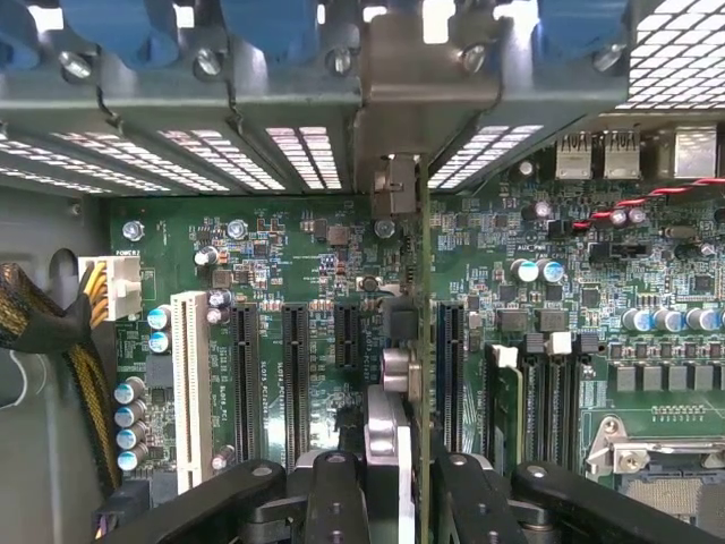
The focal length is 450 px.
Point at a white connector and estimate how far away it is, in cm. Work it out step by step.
Position in the image: (121, 269)
Edge pixels: (108, 257), (112, 321)
Size in the image = sqrt((112 - 108)^2 + (321 - 257)^2) = 64 px
Real size ≈ 2.3 cm
Distance from the camera = focal length * real size / size in the image = 450 * 2.3 / 64 = 16.2 cm
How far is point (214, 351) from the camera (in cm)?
18.1
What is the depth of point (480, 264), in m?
0.18
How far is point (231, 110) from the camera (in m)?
0.07
